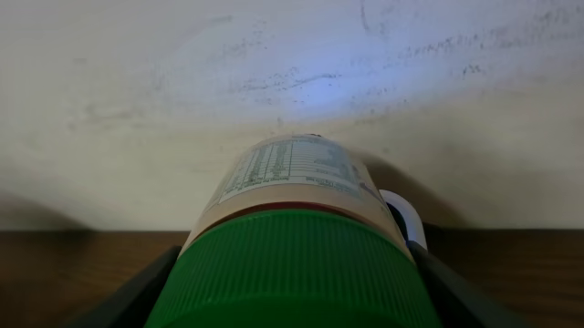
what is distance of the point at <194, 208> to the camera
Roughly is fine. About 28 centimeters
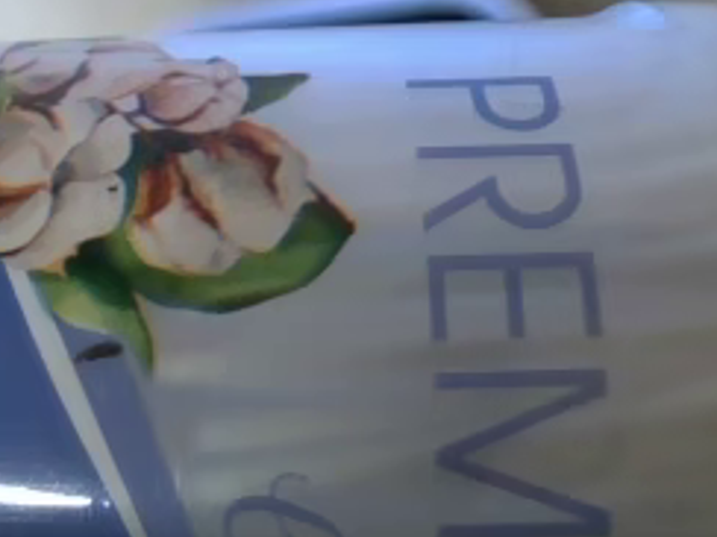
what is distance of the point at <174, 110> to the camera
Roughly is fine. About 7 centimeters
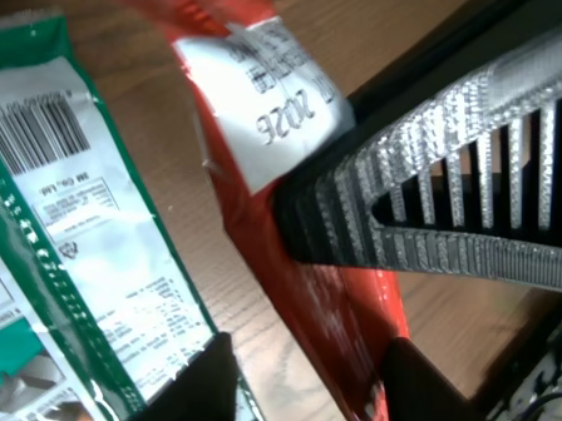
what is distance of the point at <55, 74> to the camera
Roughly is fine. About 21 centimeters
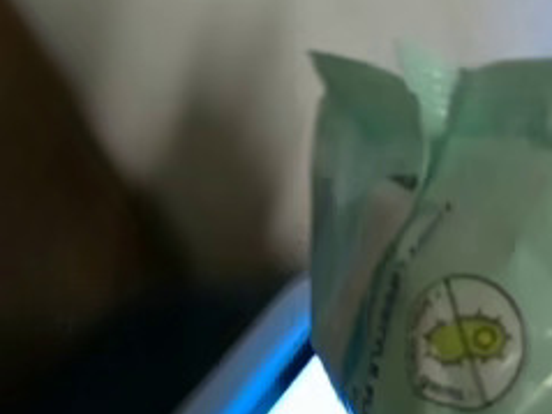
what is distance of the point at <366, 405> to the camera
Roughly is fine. About 7 centimeters
